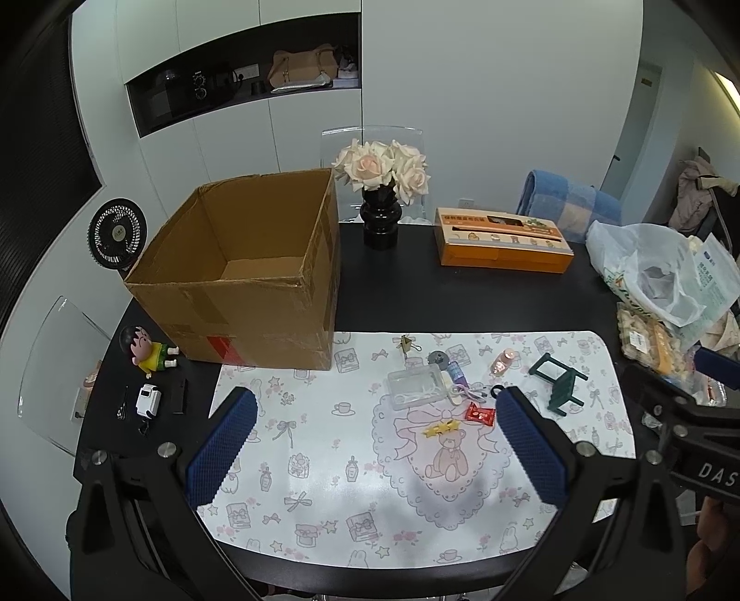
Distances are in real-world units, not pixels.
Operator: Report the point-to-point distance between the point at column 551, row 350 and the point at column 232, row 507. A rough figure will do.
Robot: 63 centimeters
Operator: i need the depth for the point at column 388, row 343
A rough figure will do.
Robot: 50 centimeters
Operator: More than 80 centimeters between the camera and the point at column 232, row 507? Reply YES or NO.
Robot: NO
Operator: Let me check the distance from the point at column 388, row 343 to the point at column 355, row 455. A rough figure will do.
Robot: 20 centimeters
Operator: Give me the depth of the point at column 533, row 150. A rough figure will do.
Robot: 115 centimeters
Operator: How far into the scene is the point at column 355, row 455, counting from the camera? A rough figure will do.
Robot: 38 centimeters
